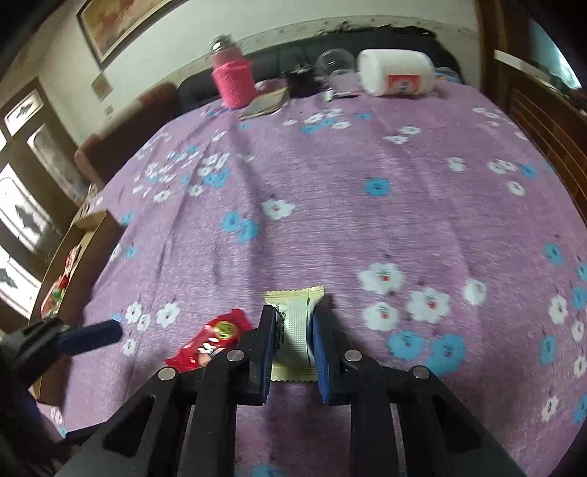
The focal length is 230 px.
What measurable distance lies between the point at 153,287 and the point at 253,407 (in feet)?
0.460

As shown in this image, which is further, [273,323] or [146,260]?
[146,260]

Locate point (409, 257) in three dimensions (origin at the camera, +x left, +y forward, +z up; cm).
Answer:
(-7.8, 13.3, -0.3)

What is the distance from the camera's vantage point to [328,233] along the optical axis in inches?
6.32

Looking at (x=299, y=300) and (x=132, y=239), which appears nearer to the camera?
(x=299, y=300)

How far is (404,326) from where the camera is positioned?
0.111 metres

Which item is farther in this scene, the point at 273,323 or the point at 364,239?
the point at 364,239

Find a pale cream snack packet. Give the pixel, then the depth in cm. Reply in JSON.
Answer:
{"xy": [295, 323], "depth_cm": 11.5}

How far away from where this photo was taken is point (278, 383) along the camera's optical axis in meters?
0.112

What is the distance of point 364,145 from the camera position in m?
0.211

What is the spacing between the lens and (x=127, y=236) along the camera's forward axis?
24.0cm

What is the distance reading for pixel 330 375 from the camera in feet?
0.231

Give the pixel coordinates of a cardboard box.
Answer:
(79, 250)

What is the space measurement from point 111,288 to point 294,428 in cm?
23.9

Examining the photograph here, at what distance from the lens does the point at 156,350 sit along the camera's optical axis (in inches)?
5.64

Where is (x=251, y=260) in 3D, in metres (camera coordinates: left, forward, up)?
(0.029, 0.164, -0.005)

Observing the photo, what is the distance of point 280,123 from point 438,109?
0.240 meters

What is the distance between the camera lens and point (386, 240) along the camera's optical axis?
0.474 feet
